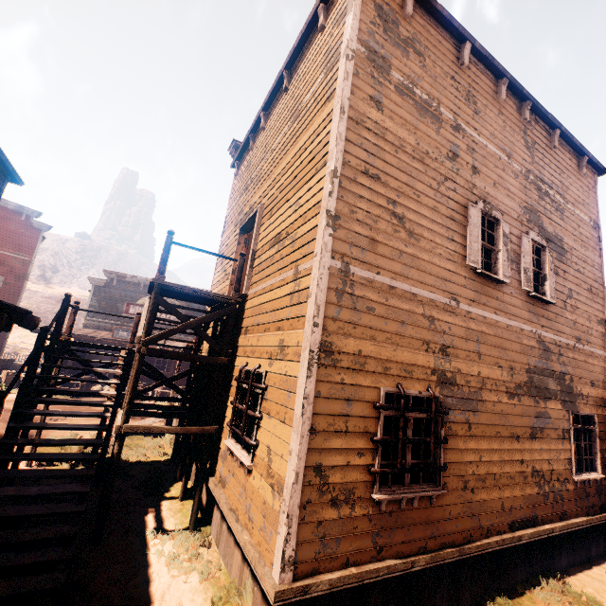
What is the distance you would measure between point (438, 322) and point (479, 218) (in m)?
2.62

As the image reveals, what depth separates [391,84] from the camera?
5.60 metres

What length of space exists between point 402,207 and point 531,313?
436cm

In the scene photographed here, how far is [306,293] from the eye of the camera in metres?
4.50

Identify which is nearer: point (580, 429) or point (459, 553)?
point (459, 553)

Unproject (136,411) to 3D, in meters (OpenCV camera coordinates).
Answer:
(-3.92, 2.56, 7.14)

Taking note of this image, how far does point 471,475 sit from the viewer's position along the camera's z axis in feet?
17.4

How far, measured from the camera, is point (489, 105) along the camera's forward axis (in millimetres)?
7246

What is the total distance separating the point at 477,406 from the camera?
18.4 ft

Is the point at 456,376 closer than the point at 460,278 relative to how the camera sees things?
Yes

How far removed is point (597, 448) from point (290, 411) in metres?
8.69

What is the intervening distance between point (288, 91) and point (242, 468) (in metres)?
8.84

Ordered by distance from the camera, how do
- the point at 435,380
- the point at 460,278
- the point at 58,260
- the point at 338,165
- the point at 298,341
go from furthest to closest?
1. the point at 58,260
2. the point at 460,278
3. the point at 435,380
4. the point at 338,165
5. the point at 298,341

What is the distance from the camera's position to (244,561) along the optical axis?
15.0 feet

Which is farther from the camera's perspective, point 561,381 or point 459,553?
point 561,381

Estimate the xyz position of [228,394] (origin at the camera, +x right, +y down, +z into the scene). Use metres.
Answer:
(-1.64, 2.02, 6.69)

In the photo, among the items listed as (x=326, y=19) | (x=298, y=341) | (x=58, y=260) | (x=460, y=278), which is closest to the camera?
(x=298, y=341)

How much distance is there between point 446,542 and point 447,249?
4949mm

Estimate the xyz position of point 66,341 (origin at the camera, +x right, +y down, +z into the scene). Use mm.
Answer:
(-5839, 948, 7488)

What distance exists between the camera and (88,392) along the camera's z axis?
21.7 ft

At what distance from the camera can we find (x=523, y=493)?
234 inches

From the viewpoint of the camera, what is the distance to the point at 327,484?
395 cm

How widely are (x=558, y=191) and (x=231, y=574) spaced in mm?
11761
